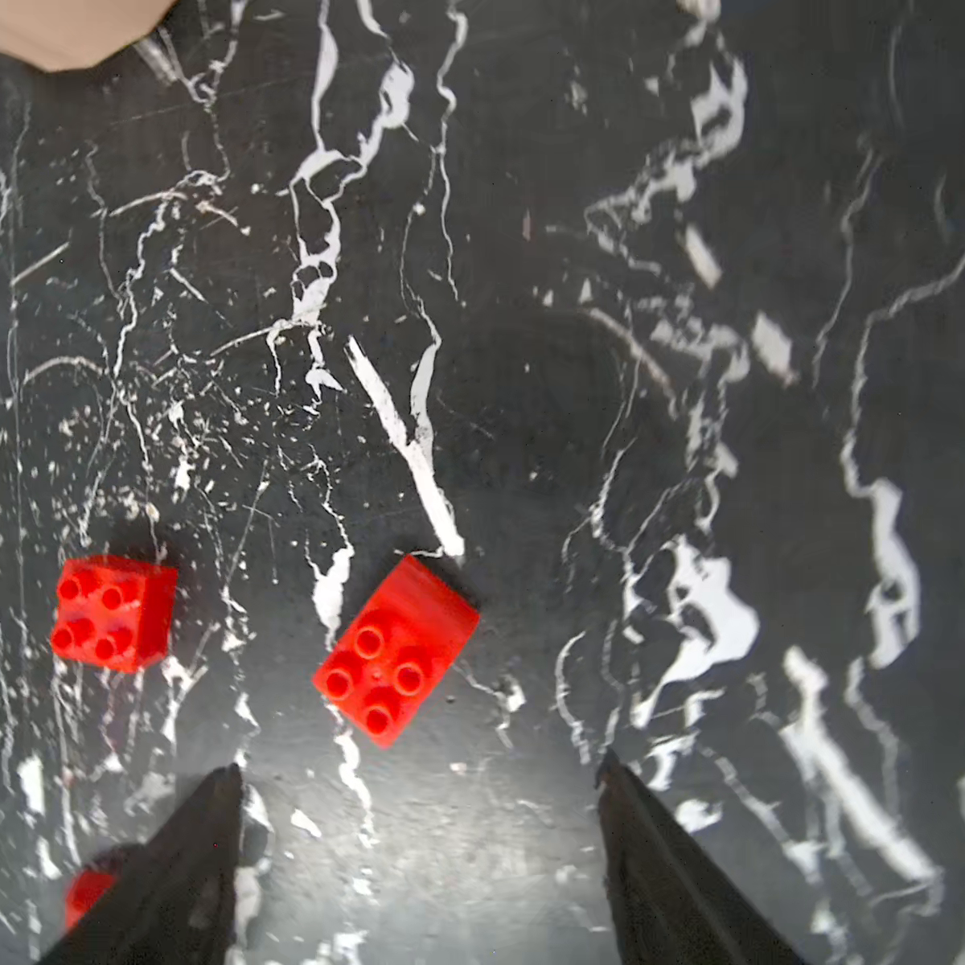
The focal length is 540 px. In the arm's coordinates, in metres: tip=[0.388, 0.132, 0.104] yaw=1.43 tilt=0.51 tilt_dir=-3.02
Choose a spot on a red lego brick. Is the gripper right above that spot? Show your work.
Red lego brick: at (404, 638)
Going straight down, the gripper lands at: (465, 656)
Error right in the picture ~ -0.018 m
Error up in the picture ~ 0.010 m
Picture right, in the arm's axes = (cos(yaw), sin(yaw)) = (cos(1.43), sin(1.43)) = (0.140, 0.990)
Picture up, in the arm's axes = (-sin(yaw), cos(yaw)) = (-0.990, 0.140)
Move = error right * picture right + error up * picture up = -0.018 * (0.140, 0.990) + 0.010 * (-0.990, 0.140) = (-0.012, -0.016) m
Goal = tip + move = (0.388, 0.132) + (-0.012, -0.016) = (0.376, 0.116) m
Length of the move = sqrt((-0.012)**2 + (-0.016)**2) = 0.02000 m
Lined up (within 0.02 m)? 0.02000 >= 0.02, so no
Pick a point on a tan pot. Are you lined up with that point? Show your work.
Tan pot: at (61, 34)
Going straight down, the gripper lands at: (465, 656)
Error right in the picture ~ -0.138 m
Error up in the picture ~ 0.199 m
Picture right, in the arm's axes = (cos(yaw), sin(yaw)) = (cos(1.43), sin(1.43)) = (0.140, 0.990)
Picture up, in the arm's axes = (-sin(yaw), cos(yaw)) = (-0.990, 0.140)
Move = error right * picture right + error up * picture up = -0.138 * (0.140, 0.990) + 0.199 * (-0.990, 0.140) = (-0.216, -0.109) m
Goal = tip + move = (0.388, 0.132) + (-0.216, -0.109) = (0.172, 0.023) m
Length of the move = sqrt((-0.216)**2 + (-0.109)**2) = 0.242 m
Lined up (within 0.02 m)? 0.242 >= 0.02, so no
